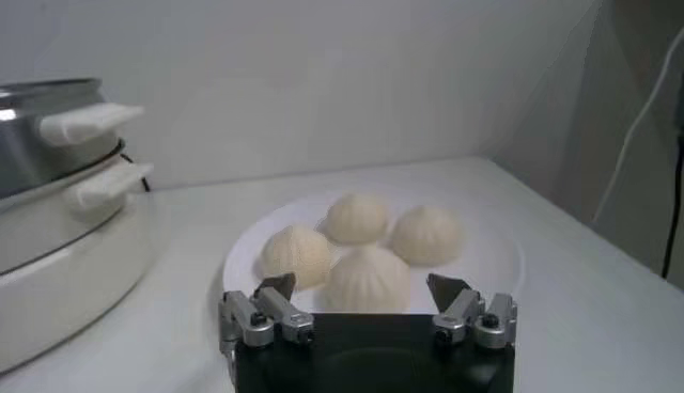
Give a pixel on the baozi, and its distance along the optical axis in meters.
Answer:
(363,276), 0.320 meters

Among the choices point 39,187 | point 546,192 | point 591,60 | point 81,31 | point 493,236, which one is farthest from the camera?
point 546,192

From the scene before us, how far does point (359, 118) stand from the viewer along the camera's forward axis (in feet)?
2.093

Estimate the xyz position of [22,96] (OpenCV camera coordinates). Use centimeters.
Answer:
(-25.0, -7.8, 26.9)

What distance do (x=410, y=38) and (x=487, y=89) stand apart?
6.79 inches

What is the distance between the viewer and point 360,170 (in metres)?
0.691

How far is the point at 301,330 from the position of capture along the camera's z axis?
142 mm

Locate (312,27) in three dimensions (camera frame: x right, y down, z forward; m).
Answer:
(-0.054, -0.275, 0.562)

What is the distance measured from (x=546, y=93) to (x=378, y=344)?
0.674 meters

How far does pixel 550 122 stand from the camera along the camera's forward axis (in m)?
0.678

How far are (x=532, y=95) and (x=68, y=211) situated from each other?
2.346 ft

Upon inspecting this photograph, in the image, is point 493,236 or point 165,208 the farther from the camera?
point 165,208

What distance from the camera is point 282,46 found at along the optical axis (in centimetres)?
57.1

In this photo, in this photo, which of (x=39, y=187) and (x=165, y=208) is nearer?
(x=39, y=187)

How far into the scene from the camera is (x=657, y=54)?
63.1 cm

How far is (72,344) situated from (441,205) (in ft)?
1.526

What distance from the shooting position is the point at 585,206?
77.7 cm

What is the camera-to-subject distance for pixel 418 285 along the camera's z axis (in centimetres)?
37.2
